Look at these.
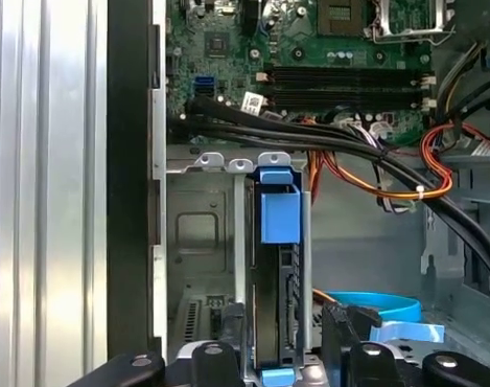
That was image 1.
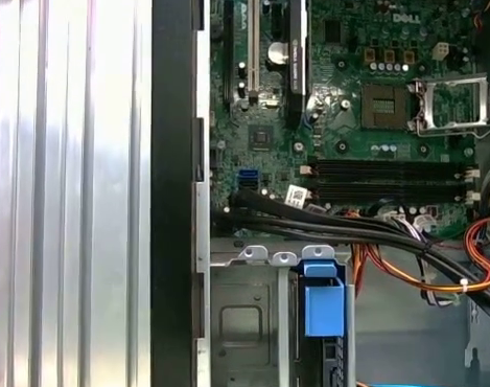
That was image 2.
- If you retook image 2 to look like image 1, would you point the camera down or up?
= down
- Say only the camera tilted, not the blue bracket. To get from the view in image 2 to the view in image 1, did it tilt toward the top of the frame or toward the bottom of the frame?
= toward the bottom of the frame
